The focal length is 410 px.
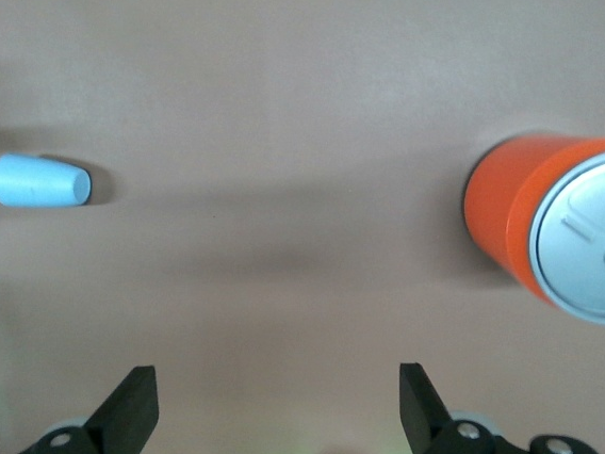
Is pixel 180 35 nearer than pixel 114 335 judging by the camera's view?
Yes

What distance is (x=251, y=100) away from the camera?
571 millimetres

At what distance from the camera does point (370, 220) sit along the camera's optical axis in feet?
1.94

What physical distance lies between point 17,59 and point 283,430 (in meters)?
0.71

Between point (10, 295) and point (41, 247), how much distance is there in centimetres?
11.2

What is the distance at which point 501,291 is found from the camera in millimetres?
594

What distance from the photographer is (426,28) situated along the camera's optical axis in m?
0.52

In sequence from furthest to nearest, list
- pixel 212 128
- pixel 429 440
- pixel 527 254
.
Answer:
pixel 212 128, pixel 527 254, pixel 429 440

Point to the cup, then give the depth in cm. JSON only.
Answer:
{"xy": [38, 180], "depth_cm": 56.6}

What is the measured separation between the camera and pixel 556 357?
0.61m

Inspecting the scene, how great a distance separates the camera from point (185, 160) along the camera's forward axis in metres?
0.60

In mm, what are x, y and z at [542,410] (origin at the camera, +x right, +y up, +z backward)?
(370, -283, -630)

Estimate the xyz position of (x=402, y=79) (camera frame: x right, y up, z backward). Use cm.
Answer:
(13.2, 19.6, -54.1)

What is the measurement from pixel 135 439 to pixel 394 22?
54.1 cm

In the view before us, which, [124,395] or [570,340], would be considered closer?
[124,395]

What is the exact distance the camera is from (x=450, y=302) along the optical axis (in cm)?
60.7

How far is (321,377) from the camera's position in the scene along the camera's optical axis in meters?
0.66

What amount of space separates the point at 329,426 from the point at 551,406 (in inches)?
13.59

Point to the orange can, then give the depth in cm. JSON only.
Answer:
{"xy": [559, 230], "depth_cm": 37.5}
